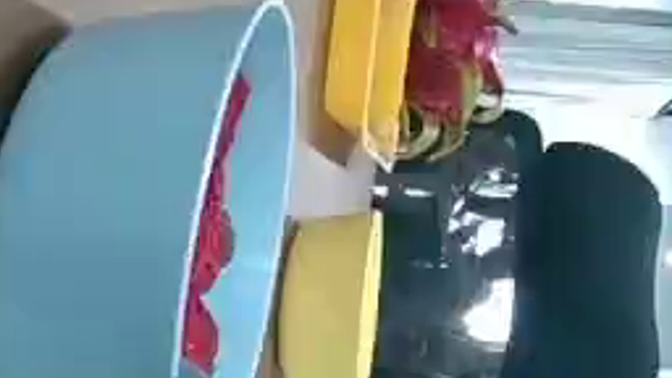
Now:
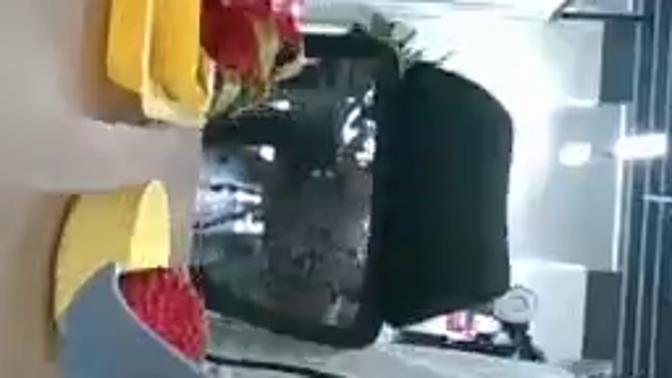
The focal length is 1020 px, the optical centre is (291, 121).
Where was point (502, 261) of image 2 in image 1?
[652, 344]
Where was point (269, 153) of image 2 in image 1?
hidden
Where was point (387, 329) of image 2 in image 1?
out of view
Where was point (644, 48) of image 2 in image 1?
out of view
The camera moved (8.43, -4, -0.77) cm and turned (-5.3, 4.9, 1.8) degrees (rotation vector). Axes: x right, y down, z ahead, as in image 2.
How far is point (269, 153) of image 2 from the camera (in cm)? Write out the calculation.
Same point in image 1: hidden, so can't triangulate
Depth by eye ≈ 544.2 cm
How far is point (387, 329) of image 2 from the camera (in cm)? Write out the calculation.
Same point in image 1: out of view, so can't triangulate
Depth by eye ≈ 154.1 cm
